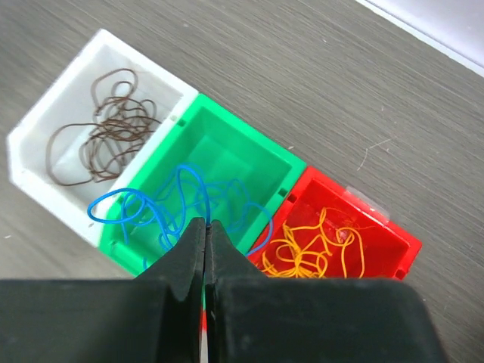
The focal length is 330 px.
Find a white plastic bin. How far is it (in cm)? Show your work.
Location: (64, 107)
Edge pixels: (42, 205), (142, 55)
Span in the image = √((142 − 42)² + (205 − 55)²) = 180 px
Real span ≈ 18.2 cm
Depth = focal length × real span ÷ span in the image = 330 × 18.2 ÷ 180 = 33.4 cm
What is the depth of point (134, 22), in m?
0.408
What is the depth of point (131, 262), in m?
0.315
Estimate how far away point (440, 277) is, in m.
0.349
